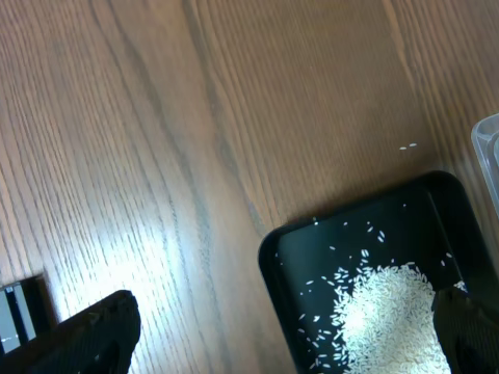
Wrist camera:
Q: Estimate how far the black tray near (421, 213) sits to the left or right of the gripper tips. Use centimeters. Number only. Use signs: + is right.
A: +13.2
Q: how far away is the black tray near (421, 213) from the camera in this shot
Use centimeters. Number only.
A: 32.1
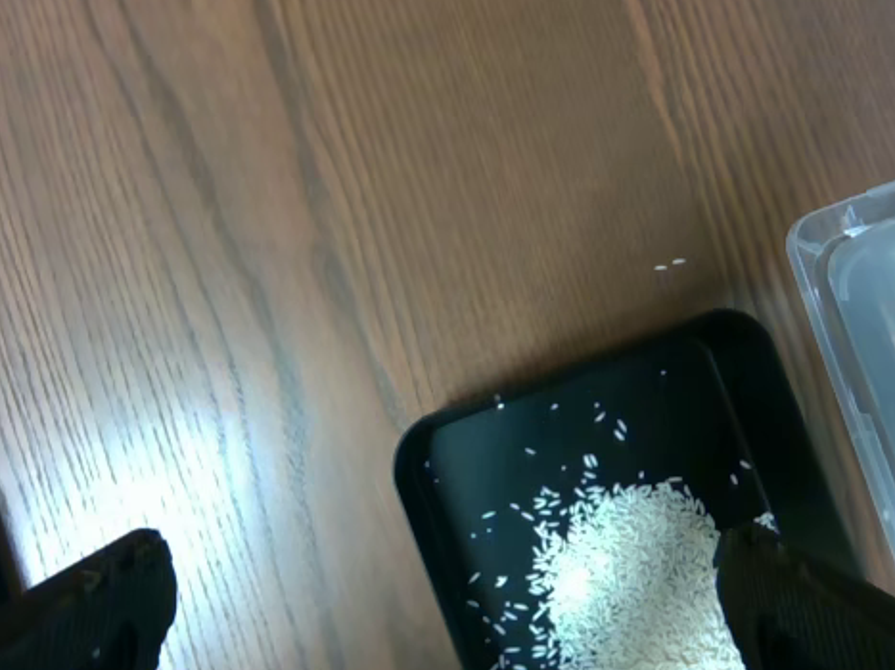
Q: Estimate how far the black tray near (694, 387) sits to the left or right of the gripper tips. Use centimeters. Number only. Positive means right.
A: +13.1
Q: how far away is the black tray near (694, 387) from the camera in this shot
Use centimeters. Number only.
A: 32.1
